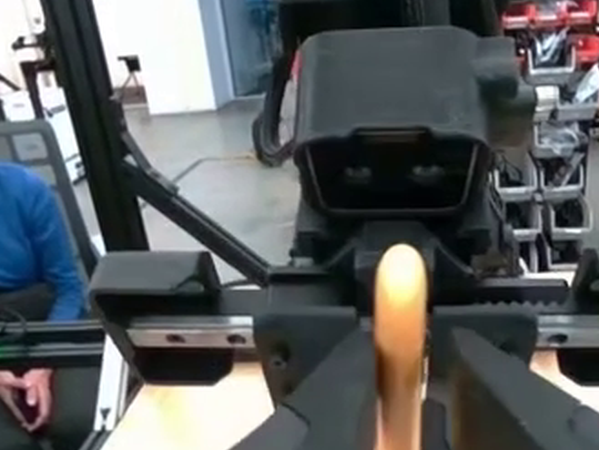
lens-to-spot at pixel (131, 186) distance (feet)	1.9
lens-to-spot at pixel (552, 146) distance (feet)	6.5
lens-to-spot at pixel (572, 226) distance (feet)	7.0
